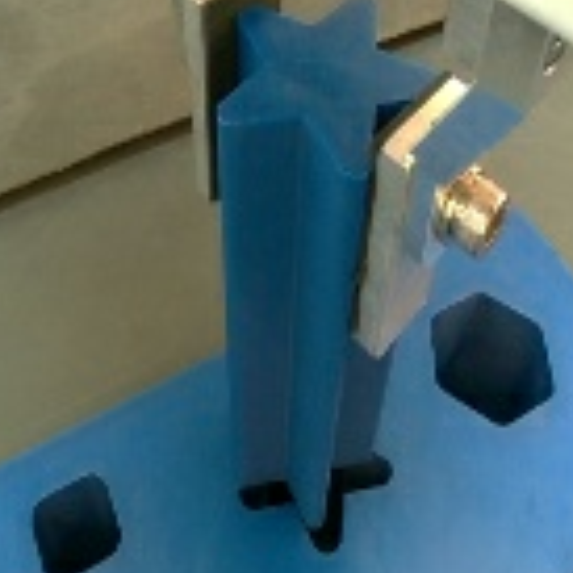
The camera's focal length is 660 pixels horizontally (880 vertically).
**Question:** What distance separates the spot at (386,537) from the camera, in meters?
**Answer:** 0.186

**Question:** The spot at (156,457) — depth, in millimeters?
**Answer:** 197

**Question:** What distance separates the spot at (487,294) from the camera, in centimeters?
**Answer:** 23.8

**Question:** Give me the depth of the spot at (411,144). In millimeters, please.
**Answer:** 109

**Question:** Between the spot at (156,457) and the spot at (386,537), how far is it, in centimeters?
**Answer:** 7.1

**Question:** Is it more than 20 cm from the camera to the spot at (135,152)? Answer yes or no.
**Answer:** yes

